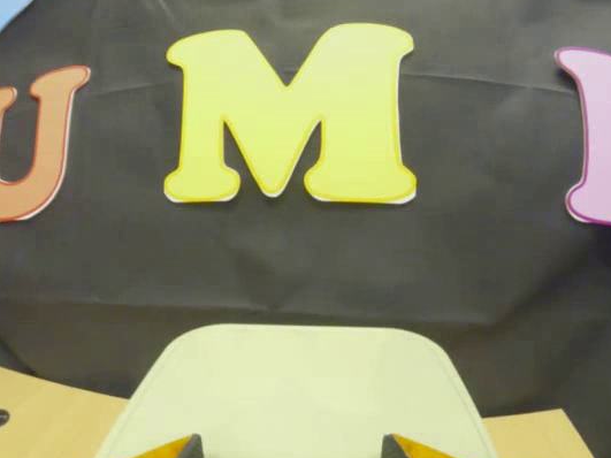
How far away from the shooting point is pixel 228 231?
515 mm

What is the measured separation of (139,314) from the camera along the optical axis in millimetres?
528

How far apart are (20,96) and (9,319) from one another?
0.489 meters

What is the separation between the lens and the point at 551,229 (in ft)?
1.395

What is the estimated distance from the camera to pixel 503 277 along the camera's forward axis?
1.494 feet

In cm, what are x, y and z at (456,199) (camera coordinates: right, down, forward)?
(19.9, -5.0, 46.0)

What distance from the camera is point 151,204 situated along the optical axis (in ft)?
1.670

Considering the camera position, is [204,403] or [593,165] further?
[593,165]

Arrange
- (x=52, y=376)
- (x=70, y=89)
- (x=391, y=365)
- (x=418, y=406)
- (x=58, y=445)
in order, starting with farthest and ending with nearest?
(x=52, y=376)
(x=70, y=89)
(x=58, y=445)
(x=391, y=365)
(x=418, y=406)

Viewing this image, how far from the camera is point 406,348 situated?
0.251 metres

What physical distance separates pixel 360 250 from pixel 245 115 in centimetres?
26.3

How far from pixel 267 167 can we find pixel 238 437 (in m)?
0.396

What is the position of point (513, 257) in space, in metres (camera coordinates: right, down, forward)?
(0.286, 0.033, 0.448)

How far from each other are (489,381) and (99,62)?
0.867 meters

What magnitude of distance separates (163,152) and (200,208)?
112 millimetres

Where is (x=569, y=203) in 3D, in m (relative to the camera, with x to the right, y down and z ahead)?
(0.358, -0.058, 0.409)

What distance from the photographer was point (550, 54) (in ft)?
1.259

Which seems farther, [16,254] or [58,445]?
[16,254]

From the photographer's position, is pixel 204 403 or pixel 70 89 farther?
pixel 70 89

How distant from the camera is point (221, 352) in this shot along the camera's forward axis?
0.247 m

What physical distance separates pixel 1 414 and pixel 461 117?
948 mm

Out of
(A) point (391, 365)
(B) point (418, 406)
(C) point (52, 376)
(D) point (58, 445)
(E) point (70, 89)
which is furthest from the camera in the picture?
(C) point (52, 376)

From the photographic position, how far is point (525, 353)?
1.559ft
